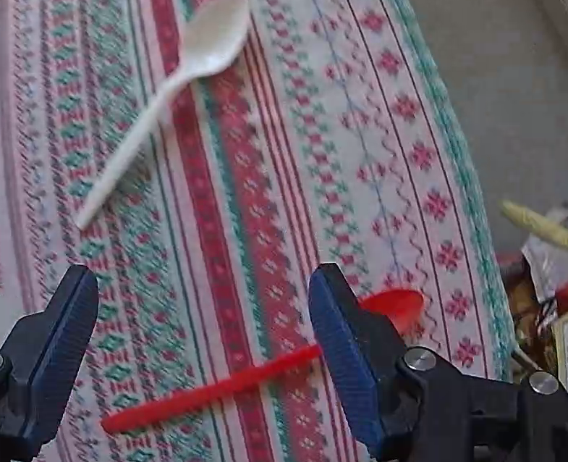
If you stretched a string from the spot at pixel column 173, row 23 straight to the spot at pixel column 543, row 362, how long would it be in millimeters? Digits only.
344
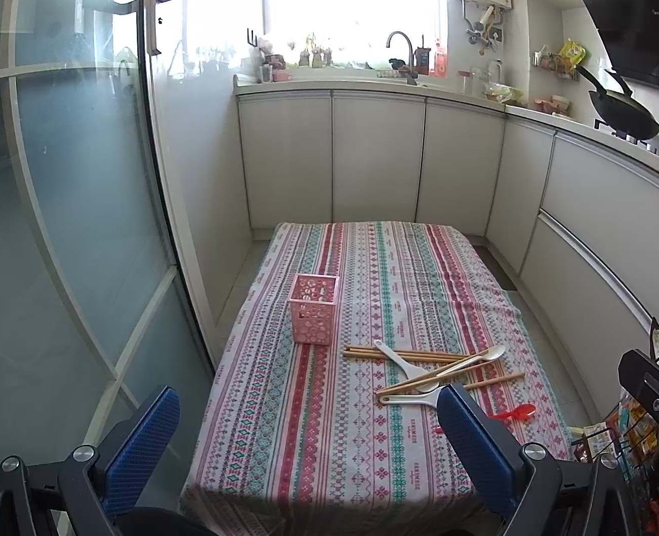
If you stretched a string from the spot at pixel column 520, row 205 straight to the spot at pixel column 441, row 116, how long would it be in millimeters? Digits only.
511
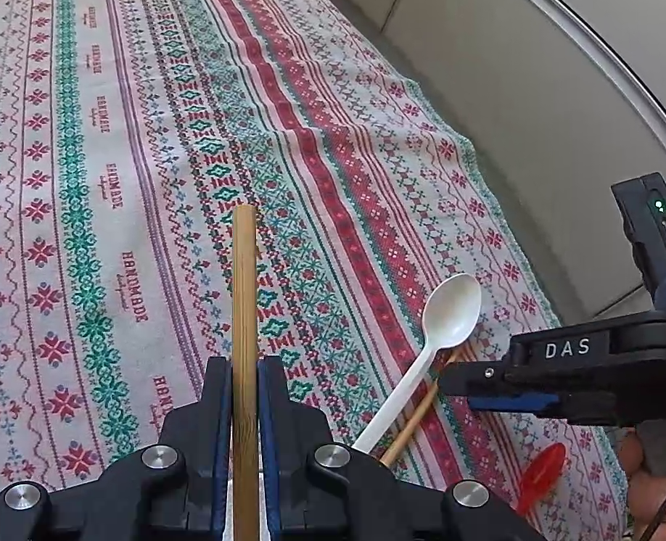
If you stretched a string from the spot at pixel column 432, row 137 straight to the spot at pixel column 404, row 127, how long would it be in millimeters? Digits only.
25
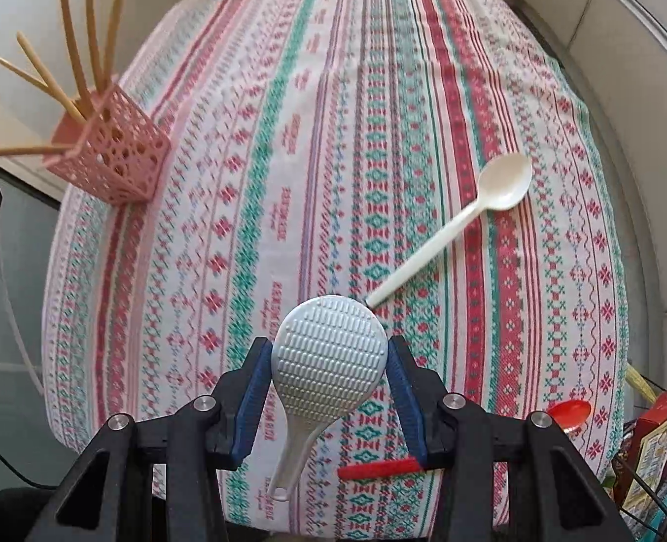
If you stretched a string from the spot at pixel column 569, row 314 straight to the spot at pixel column 333, row 333, how long would it be in millimeters? Digits only.
188
